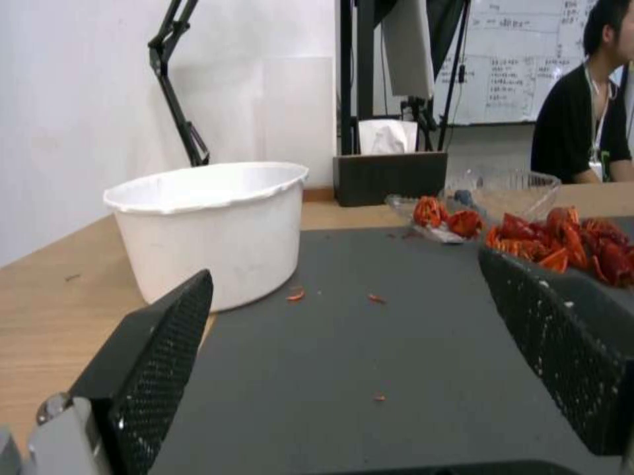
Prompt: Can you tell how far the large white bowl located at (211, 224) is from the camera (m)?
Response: Around 0.292 metres

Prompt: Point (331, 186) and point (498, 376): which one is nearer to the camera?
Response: Point (498, 376)

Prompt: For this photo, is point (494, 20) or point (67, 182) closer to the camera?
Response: Point (67, 182)

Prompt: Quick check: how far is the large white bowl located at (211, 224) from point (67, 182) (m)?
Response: Around 0.708 metres

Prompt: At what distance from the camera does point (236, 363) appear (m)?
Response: Around 0.264 metres

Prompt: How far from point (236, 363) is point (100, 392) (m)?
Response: Around 0.202 metres

